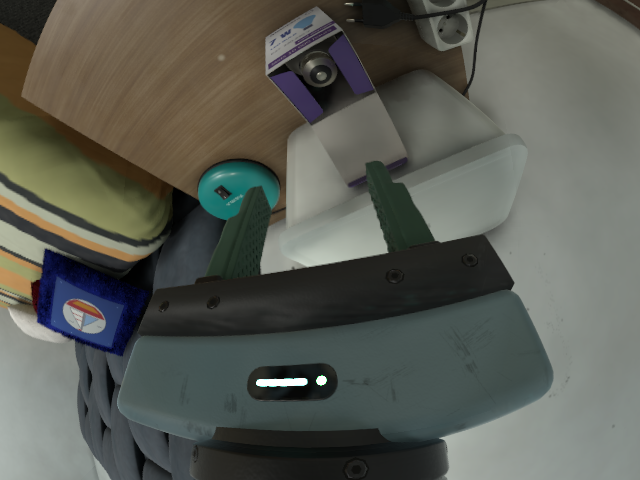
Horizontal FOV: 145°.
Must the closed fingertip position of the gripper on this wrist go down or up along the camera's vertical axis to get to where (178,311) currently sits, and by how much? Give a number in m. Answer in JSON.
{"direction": "down", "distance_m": 0.054}

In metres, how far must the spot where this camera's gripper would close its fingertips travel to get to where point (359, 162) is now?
0.08

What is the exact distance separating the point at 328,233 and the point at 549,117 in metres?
0.46

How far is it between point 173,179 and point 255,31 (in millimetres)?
253

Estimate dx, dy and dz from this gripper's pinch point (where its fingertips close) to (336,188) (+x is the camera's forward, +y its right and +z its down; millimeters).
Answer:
(78, 18, -15)

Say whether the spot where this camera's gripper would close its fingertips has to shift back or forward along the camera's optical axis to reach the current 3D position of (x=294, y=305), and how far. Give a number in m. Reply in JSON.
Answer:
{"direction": "back", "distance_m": 0.089}

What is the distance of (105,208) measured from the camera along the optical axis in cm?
32.2

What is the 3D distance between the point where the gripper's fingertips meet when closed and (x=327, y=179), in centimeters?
9.3

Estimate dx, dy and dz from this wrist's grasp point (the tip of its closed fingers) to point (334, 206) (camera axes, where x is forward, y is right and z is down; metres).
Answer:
(0.070, 0.015, 0.002)

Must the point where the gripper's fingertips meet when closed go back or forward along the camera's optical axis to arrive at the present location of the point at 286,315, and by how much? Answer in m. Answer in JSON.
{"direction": "back", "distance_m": 0.091}

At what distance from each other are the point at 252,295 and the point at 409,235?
0.06 m

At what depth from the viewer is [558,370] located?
0.19m

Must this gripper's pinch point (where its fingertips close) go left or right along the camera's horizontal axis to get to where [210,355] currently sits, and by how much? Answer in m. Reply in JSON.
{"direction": "left", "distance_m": 0.024}

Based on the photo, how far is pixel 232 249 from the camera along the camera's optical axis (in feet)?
0.34

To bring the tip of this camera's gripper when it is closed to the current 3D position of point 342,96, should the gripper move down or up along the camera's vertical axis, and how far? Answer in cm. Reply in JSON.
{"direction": "up", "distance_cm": 9.0}

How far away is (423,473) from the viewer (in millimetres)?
27

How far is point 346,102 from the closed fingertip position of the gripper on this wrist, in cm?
9.1

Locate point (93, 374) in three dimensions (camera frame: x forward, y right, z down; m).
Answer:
(0.668, -0.989, 0.587)

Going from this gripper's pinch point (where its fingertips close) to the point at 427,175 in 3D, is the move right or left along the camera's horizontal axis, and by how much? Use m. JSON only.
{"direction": "right", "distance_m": 0.085}

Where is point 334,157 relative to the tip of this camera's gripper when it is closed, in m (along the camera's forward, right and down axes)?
(0.059, 0.015, -0.039)
